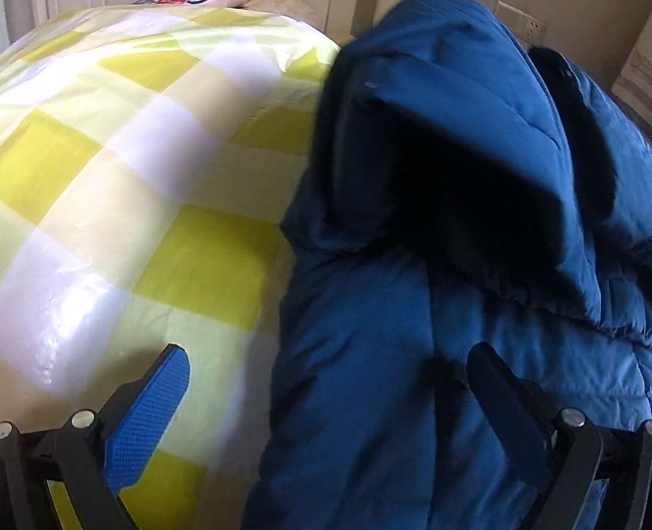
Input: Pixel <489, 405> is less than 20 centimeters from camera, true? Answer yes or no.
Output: Yes
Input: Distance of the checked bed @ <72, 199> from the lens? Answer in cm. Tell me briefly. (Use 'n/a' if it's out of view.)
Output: Maybe 13 centimeters.
